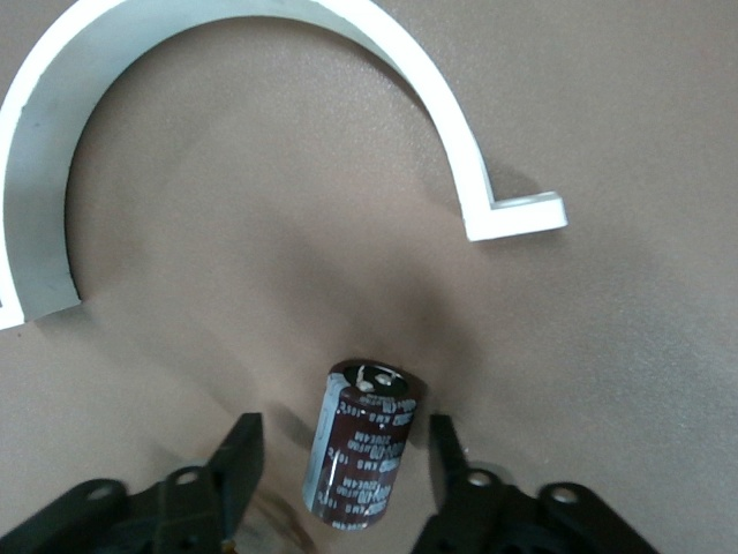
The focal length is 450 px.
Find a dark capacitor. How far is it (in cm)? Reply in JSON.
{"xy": [363, 443], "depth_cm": 13.4}
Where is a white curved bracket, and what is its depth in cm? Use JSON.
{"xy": [439, 94], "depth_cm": 12.0}
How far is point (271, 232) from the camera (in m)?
0.15
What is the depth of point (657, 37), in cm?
12.4
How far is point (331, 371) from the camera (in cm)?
14.6
